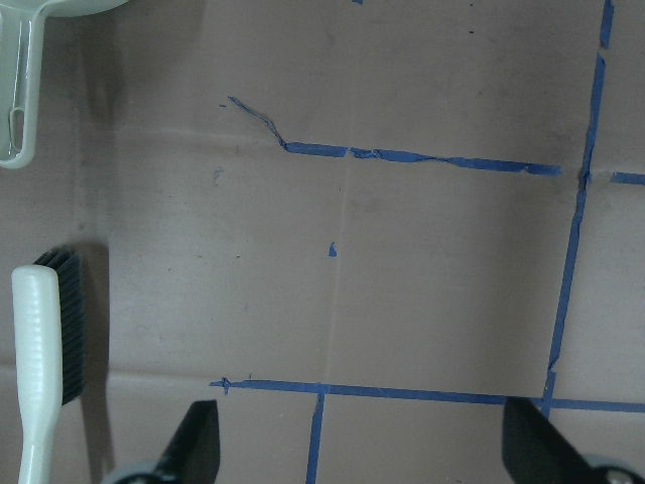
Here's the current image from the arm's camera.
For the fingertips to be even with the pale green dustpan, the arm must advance 23 cm.
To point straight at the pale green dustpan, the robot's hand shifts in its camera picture up.
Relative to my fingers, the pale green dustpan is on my left.
